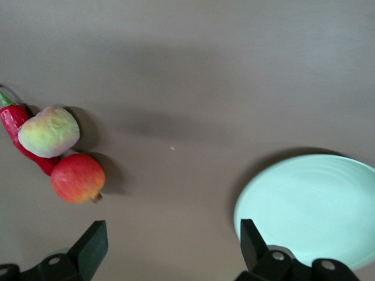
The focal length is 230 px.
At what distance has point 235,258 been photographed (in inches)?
16.65

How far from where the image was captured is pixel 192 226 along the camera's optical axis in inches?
16.17

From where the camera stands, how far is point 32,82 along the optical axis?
35.4 cm

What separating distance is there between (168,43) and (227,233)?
0.328 m

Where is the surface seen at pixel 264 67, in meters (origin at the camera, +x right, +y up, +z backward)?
(0.098, 0.096, -0.293)

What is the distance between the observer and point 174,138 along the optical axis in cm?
35.0

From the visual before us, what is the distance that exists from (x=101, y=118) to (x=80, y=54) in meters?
0.097

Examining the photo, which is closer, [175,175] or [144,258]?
[175,175]

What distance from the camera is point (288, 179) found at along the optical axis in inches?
13.18

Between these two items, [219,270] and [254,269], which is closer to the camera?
[254,269]

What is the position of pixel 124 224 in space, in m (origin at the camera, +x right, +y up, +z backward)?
(-0.125, -0.160, -0.436)

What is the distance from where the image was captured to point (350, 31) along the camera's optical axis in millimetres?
263

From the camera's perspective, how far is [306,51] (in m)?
0.278

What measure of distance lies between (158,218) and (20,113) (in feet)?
0.934

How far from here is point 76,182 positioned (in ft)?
1.115

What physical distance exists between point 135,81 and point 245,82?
0.506ft
